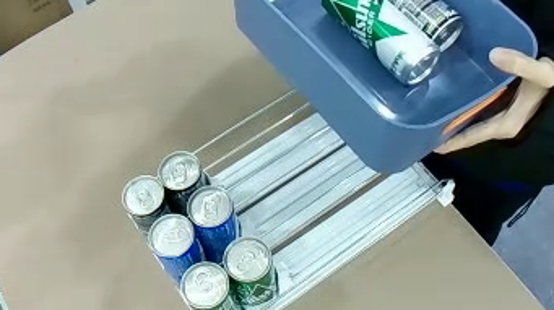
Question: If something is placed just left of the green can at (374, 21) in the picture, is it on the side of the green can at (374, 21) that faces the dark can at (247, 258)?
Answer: yes

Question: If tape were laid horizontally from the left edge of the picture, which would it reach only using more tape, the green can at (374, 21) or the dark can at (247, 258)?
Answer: the green can

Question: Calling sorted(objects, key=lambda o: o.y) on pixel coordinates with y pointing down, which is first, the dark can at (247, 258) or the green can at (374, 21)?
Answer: the green can

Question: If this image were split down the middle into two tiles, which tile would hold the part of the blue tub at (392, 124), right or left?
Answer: right

